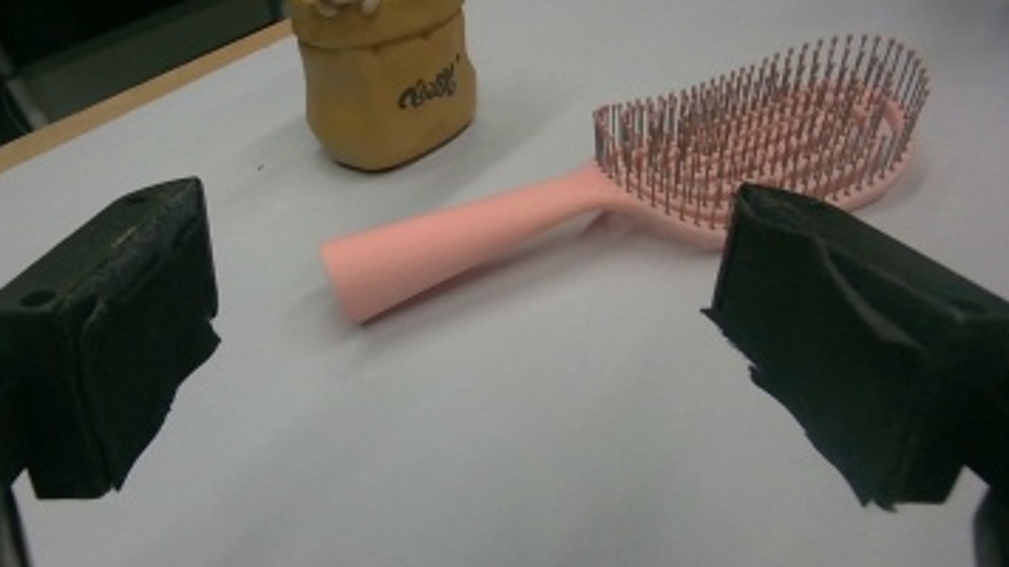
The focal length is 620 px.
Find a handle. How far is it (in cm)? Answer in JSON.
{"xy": [386, 262], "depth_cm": 20.1}
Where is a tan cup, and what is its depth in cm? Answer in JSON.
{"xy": [389, 75], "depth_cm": 26.2}
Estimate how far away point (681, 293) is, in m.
0.202
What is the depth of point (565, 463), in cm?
16.2
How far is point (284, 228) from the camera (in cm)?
26.7
